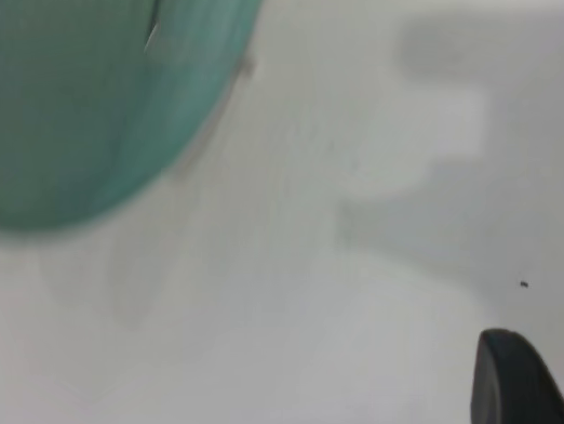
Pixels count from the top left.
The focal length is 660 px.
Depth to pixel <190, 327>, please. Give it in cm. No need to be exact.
Somewhere near 36 centimeters.
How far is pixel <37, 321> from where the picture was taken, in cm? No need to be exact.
That's 38 centimeters.
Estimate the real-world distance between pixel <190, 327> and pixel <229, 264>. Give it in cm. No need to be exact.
I'd say 4 centimeters.
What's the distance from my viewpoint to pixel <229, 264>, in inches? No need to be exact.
About 13 inches.
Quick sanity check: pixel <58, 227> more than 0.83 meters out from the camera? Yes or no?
No
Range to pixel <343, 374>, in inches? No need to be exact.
Approximately 13 inches.
